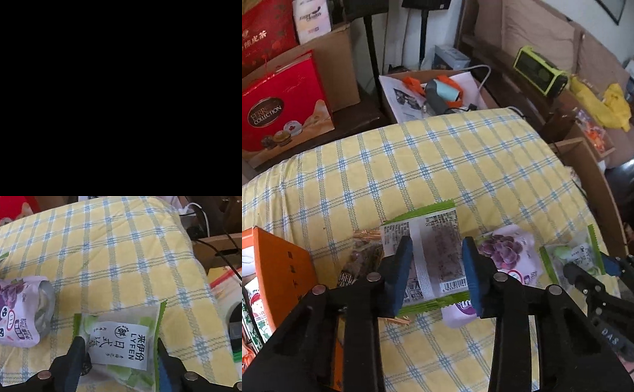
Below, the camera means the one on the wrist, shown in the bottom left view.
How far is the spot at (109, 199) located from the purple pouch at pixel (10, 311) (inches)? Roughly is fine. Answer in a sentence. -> Taking depth into account, the spot at (109, 199) and the purple pouch at pixel (10, 311) are 9 in apart.
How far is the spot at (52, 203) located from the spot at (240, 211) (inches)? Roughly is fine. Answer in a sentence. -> Taking depth into account, the spot at (52, 203) and the spot at (240, 211) are 24 in apart.
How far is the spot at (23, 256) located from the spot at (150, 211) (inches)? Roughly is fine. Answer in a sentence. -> Taking depth into account, the spot at (23, 256) and the spot at (150, 211) are 7 in apart.
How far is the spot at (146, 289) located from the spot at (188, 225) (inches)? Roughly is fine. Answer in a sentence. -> Taking depth into account, the spot at (146, 289) and the spot at (188, 225) are 14 in apart.
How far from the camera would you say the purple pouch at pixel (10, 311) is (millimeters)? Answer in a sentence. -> The purple pouch at pixel (10, 311) appears at a camera distance of 135 mm.
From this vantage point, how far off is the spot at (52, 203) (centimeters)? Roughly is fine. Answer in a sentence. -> The camera is separated from the spot at (52, 203) by 59 cm.
